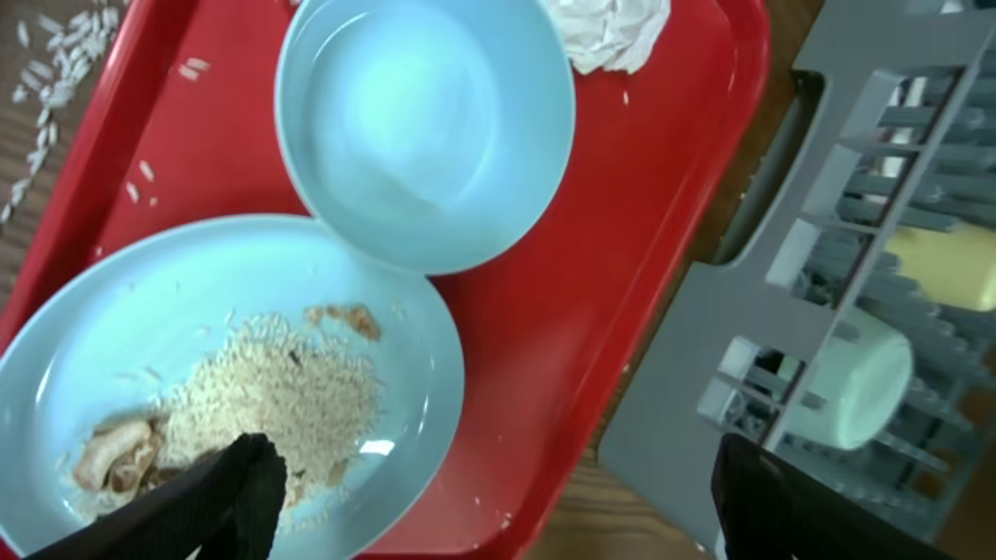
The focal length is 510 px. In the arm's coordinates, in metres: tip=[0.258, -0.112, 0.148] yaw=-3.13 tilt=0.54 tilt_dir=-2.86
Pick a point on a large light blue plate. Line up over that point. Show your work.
Large light blue plate: at (254, 265)
Where the gripper would land: (320, 261)
Error right in the image ≈ -0.026 m
Error up in the image ≈ 0.001 m
Image right, in the arm's axes = (cos(yaw), sin(yaw)) = (cos(-3.13), sin(-3.13)) = (-1.000, -0.012)
Image up, in the arm's axes = (-sin(yaw), cos(yaw)) = (0.012, -1.000)
Move = error right · image right + error up · image up = -0.026 · (-1.000, -0.012) + 0.001 · (0.012, -1.000) = (0.026, -0.001) m
Target = tip + move = (0.258, -0.112) + (0.026, -0.001) = (0.284, -0.113) m
Length of the move = √(0.026² + (-0.001)²) = 0.026 m
Lined up before moving (within 0.02 m)? 0.026 ≥ 0.02, so no
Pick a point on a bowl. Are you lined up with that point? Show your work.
Bowl: at (427, 86)
Where the gripper would land: (320, 261)
Error right in the image ≈ 0.054 m
Error up in the image ≈ 0.073 m
Image right, in the arm's axes = (cos(yaw), sin(yaw)) = (cos(-3.13), sin(-3.13)) = (-1.000, -0.012)
Image up, in the arm's axes = (-sin(yaw), cos(yaw)) = (0.012, -1.000)
Move = error right · image right + error up · image up = 0.054 · (-1.000, -0.012) + 0.073 · (0.012, -1.000) = (-0.053, -0.074) m
Target = tip + move = (0.258, -0.112) + (-0.053, -0.074) = (0.205, -0.186) m
Length of the move = √((-0.053)² + (-0.074)²) = 0.091 m
Lined up (within 0.02 m)? 0.091 ≥ 0.02, so no
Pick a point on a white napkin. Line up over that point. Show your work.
White napkin: at (610, 28)
Where the gripper would land: (320, 261)
Error right in the image ≈ 0.146 m
Error up in the image ≈ 0.103 m
Image right, in the arm's axes = (cos(yaw), sin(yaw)) = (cos(-3.13), sin(-3.13)) = (-1.000, -0.012)
Image up, in the arm's axes = (-sin(yaw), cos(yaw)) = (0.012, -1.000)
Move = error right · image right + error up · image up = 0.146 · (-1.000, -0.012) + 0.103 · (0.012, -1.000) = (-0.145, -0.105) m
Target = tip + move = (0.258, -0.112) + (-0.145, -0.105) = (0.113, -0.217) m
Length of the move = √((-0.145)² + (-0.105)²) = 0.179 m
Lined up before moving (within 0.02 m)? 0.179 ≥ 0.02, so no
